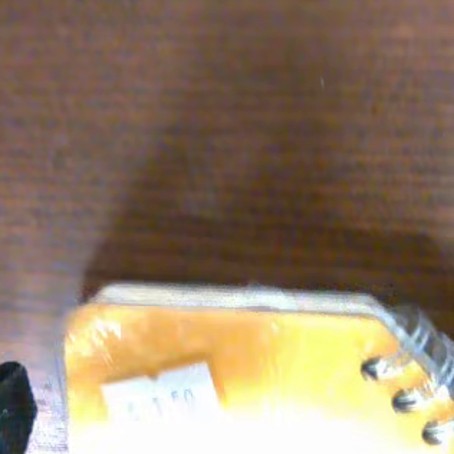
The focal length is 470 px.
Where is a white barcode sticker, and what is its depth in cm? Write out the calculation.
Pixel: (177, 394)
Endpoints: (108, 410), (213, 386)
Size in the image = √((213 - 108)² + (410 - 386)²) = 108 px
Actual size ≈ 2.1 cm
Distance = focal length · actual size / size in the image = 470 · 2.1 / 108 = 9.1 cm
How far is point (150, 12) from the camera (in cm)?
9.1
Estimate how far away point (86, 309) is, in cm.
8.7
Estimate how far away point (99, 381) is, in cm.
8.7
